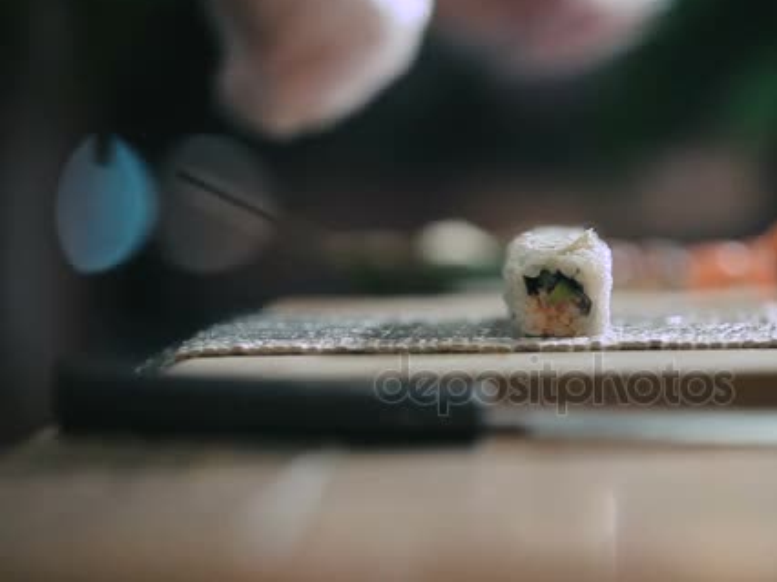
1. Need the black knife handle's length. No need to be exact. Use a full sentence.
In the real world, the longest dimension of the black knife handle is about 127 millimeters.
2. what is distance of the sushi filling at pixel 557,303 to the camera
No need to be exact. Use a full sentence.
The distance from the camera to the sushi filling at pixel 557,303 comes out to 575 millimeters.
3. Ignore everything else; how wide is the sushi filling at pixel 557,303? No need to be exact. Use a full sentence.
The width across the sushi filling at pixel 557,303 works out to 23 millimeters.
